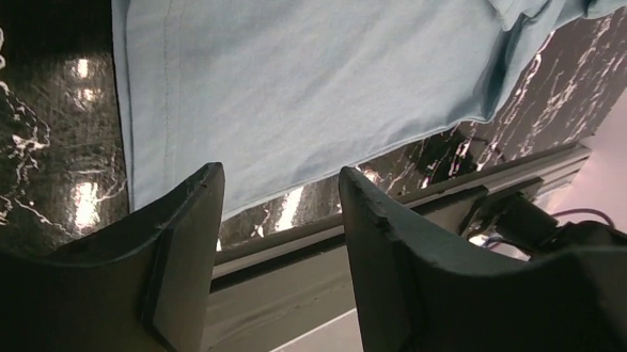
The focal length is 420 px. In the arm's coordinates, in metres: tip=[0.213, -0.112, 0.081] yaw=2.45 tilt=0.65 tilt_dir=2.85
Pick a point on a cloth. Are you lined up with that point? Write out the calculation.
Cloth: at (319, 12)
Where the gripper would land, going straight down: (197, 86)
Error right in the image ≈ 0.070 m
Error up in the image ≈ 0.022 m
Image right, in the arm's axes = (cos(yaw), sin(yaw)) = (cos(2.45), sin(2.45)) = (-0.770, 0.638)
Image up, in the arm's axes = (-sin(yaw), cos(yaw)) = (-0.638, -0.770)
Move = error right * image right + error up * image up = 0.070 * (-0.770, 0.638) + 0.022 * (-0.638, -0.770) = (-0.068, 0.028) m
Target = tip + move = (0.213, -0.112) + (-0.068, 0.028) = (0.145, -0.084) m
Distance to move = sqrt((-0.068)^2 + 0.028^2) = 0.074 m
Lined up (within 0.02 m)? 0.074 >= 0.02, so no
